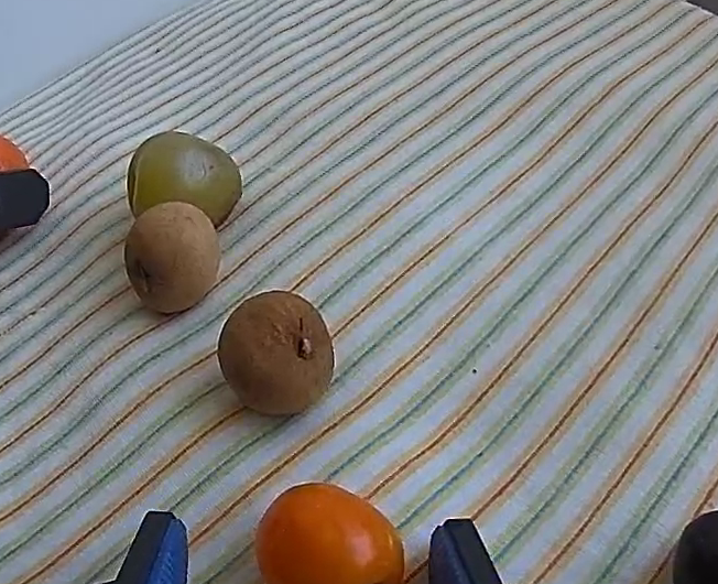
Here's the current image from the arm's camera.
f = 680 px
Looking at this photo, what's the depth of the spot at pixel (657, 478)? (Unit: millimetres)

129

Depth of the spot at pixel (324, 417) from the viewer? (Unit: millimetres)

148

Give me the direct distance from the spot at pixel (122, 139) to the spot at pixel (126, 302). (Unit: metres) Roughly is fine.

0.08

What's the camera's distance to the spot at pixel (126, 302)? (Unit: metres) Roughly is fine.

0.18

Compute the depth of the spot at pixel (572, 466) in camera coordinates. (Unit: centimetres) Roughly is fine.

13

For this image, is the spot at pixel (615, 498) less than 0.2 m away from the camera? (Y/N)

Y

